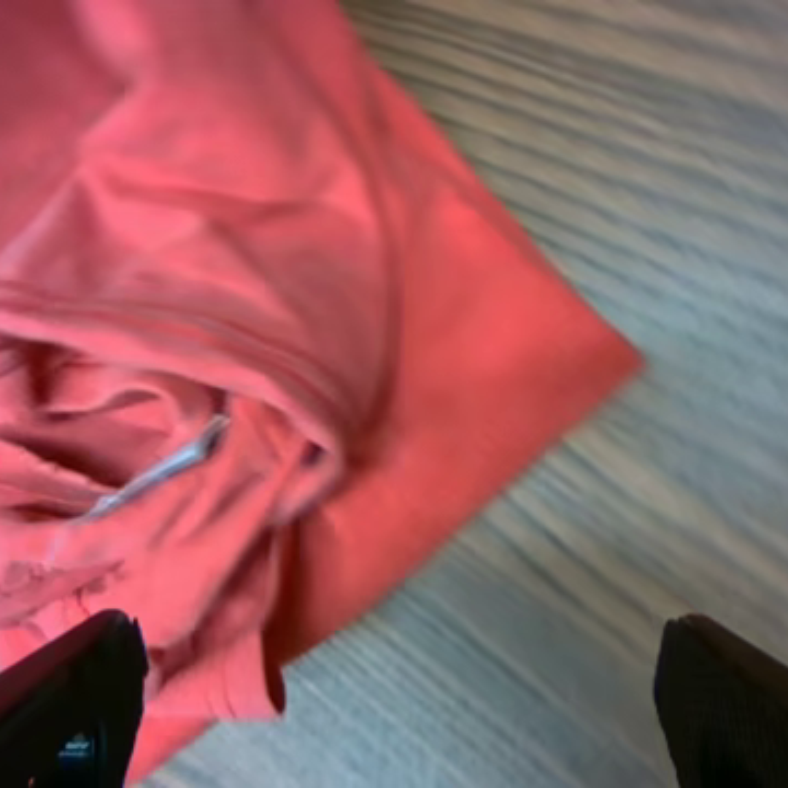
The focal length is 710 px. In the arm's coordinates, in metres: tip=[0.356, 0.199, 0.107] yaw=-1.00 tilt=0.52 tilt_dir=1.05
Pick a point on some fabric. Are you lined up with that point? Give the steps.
Fabric: at (154, 233)
Spot straight below the gripper: (499, 521)
Offset right in the image ≈ -0.077 m
Offset up in the image ≈ 0.074 m
Image right, in the arm's axes = (cos(yaw), sin(yaw)) = (cos(-1.00), sin(-1.00)) = (0.540, -0.841)
Image up, in the arm's axes = (-sin(yaw), cos(yaw)) = (0.841, 0.540)
Move = offset right * image right + offset up * image up = -0.077 * (0.540, -0.841) + 0.074 * (0.841, 0.540) = (0.021, 0.105) m
Goal = tip + move = (0.356, 0.199) + (0.021, 0.105) = (0.377, 0.304) m
Length of the move = sqrt(0.021^2 + 0.105^2) = 0.107 m
Lined up (within 0.02 m)? 0.107 >= 0.02, so no
